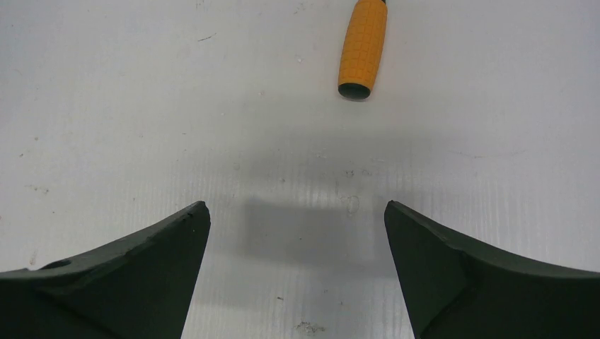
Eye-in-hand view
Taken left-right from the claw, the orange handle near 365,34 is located 3.7 centimetres right.
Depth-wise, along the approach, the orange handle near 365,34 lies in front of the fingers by 8.5 centimetres.
